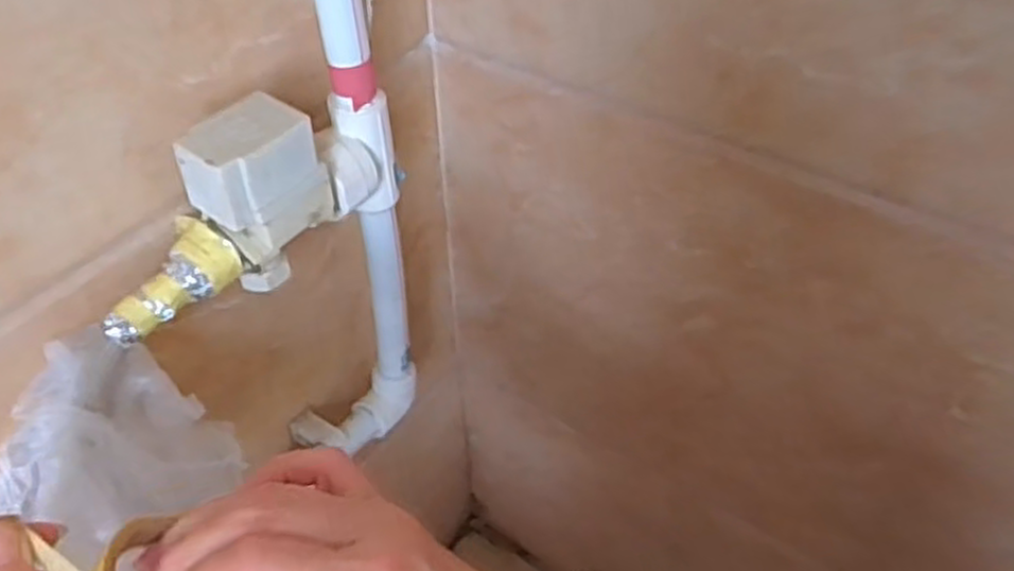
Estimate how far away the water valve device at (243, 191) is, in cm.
35.6
